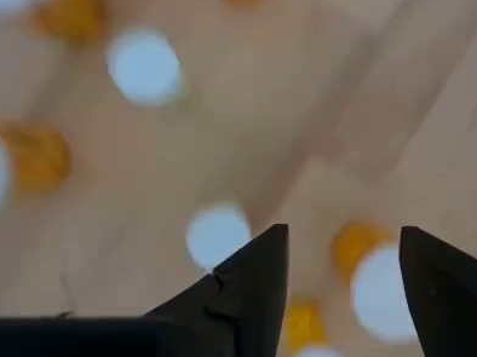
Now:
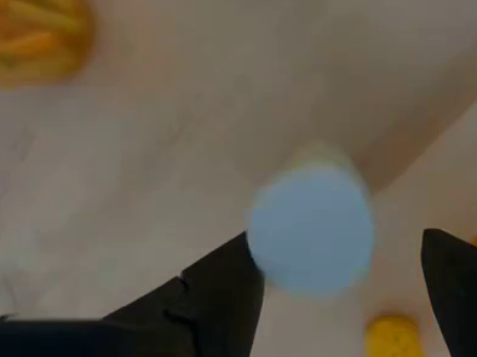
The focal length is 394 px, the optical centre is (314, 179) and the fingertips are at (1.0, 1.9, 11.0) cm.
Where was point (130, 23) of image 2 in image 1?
[94, 154]
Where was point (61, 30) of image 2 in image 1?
[53, 164]
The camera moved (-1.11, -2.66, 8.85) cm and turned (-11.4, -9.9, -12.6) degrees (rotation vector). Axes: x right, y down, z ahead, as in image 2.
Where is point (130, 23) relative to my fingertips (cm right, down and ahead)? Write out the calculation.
Same point in image 1: (94, 154)
Lens distortion: small
With the camera's turn undone = (94, 154) rotated by (11.4, 9.9, 12.6) degrees = (187, 39)
Parallax in x = 187 - 130 = 57 px
Pixels from centre = 187 - 314 = -127 px
Depth = (focal length * move right - pixels from centre * move ahead) / parallax = (394 * (-1.11) - (-127) * 8.85) / 57 = (-437.34 - (-1123.95)) / 57 = 686.61 / 57 = 12.0 cm
Right of the camera = (x - centre x) * depth / focal length = (130 - 314) * 12.0 / 394 = -5.6 cm
Down from the camera = (y - centre y) * depth / focal length = (23 - 179) * 12.0 / 394 = -4.8 cm
From the fingertips = (right, down, depth) - fingertips = (-5.6, -4.8, 12.0) - (1.0, 1.9, 11.0) = (-6.6, -6.7, 1.0) cm
Between the fingers? no
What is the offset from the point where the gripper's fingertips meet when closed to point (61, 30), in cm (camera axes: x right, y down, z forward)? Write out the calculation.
Same point in image 1: (53, 164)
Lens distortion: small
With the camera's turn undone = (53, 164) rotated by (11.4, 9.9, 12.6) degrees = (150, 42)
Parallax in x = 150 - 61 = 89 px
Pixels from centre = 150 - 314 = -164 px
Depth = (focal length * move right - pixels from centre * move ahead) / parallax = (394 * (-1.11) - (-164) * 8.85) / 89 = (-437.34 - (-1451.4)) / 89 = 1014.06 / 89 = 11.4 cm
Right of the camera = (x - centre x) * depth / focal length = (61 - 314) * 11.4 / 394 = -7.3 cm
Down from the camera = (y - centre y) * depth / focal length = (30 - 179) * 11.4 / 394 = -4.3 cm
From the fingertips = (right, down, depth) - fingertips = (-7.3, -4.3, 11.4) - (1.0, 1.9, 11.0) = (-8.3, -6.2, 0.4) cm
Between the fingers? no
